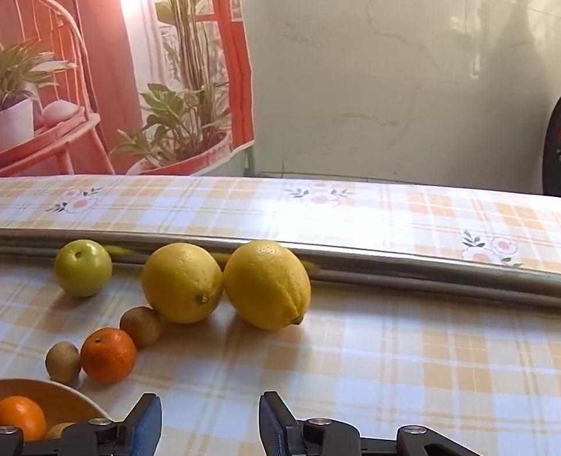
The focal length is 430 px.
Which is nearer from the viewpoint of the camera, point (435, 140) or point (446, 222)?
point (446, 222)

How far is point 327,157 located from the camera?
1459 mm

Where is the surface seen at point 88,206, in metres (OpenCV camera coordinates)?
(-0.217, -0.029, 0.460)

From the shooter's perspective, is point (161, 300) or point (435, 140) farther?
point (435, 140)

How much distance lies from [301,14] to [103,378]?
1.249 m

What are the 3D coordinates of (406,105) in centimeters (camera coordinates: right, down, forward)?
(41.4, -40.6, 133.3)

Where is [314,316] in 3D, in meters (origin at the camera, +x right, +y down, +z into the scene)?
(0.025, 0.062, 0.306)

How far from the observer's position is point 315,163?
1.477 meters

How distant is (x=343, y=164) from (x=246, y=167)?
0.333 metres

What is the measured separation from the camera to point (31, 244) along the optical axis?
36.4cm

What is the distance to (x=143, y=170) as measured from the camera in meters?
1.042

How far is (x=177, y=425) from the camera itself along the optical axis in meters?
0.233

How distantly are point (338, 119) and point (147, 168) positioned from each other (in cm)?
65.4

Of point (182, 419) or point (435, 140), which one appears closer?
point (182, 419)

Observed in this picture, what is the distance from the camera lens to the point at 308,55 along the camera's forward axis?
4.219 feet

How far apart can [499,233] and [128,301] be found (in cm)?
35.1

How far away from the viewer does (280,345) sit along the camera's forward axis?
0.284 metres

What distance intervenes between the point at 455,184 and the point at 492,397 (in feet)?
4.343

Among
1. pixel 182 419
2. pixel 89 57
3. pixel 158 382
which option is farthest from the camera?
pixel 89 57

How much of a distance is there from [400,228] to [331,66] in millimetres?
1033

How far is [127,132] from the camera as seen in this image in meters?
0.969

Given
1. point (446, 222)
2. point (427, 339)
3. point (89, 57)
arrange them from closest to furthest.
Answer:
point (427, 339) < point (446, 222) < point (89, 57)

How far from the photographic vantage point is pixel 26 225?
0.432 metres
